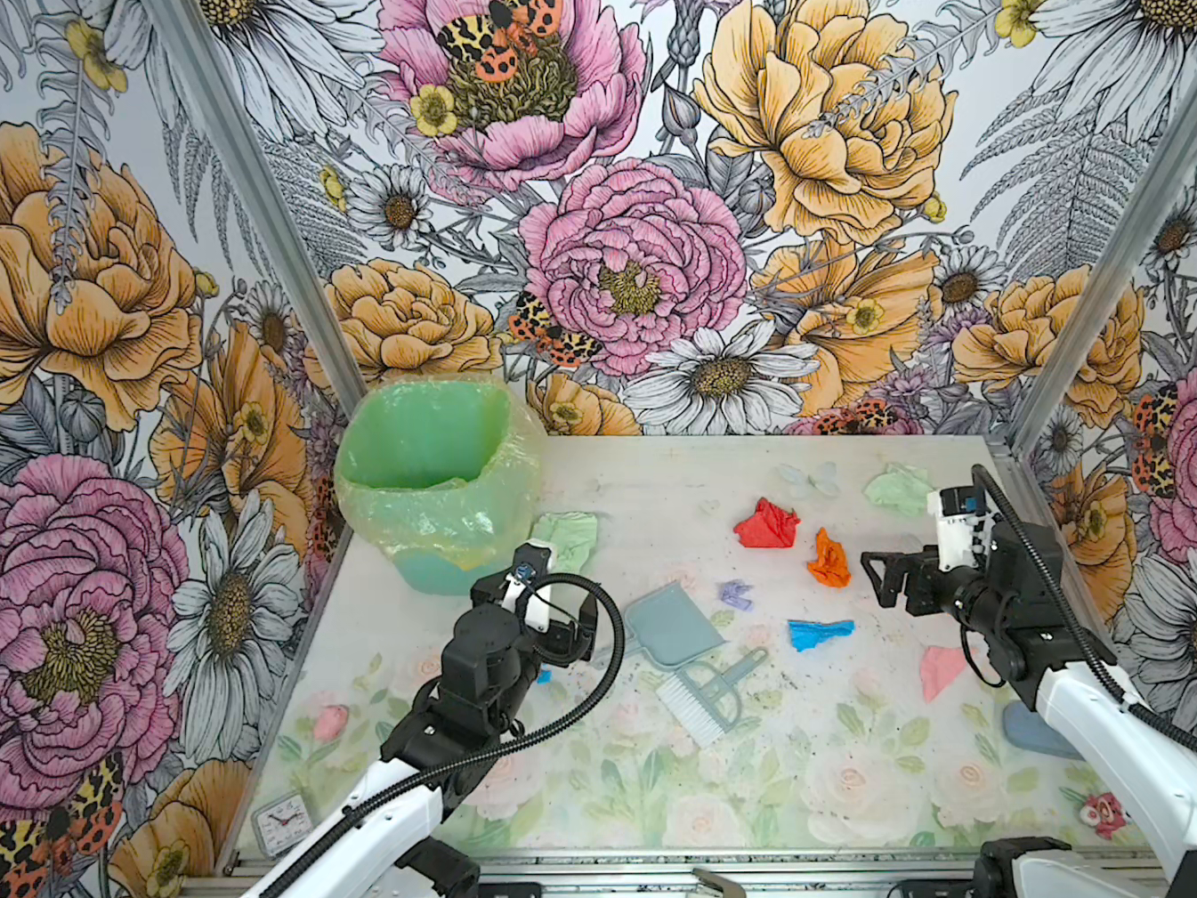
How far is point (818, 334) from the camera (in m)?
1.104
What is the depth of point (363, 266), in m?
0.993
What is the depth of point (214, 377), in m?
0.826
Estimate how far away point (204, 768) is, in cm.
80.3
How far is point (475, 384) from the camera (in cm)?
93.7
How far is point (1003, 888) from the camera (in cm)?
67.2
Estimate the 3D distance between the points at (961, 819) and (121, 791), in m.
0.931
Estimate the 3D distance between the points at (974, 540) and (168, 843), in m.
0.947
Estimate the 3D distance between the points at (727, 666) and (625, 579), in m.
0.207
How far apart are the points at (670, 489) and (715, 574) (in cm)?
19.1
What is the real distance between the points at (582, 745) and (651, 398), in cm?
59.7
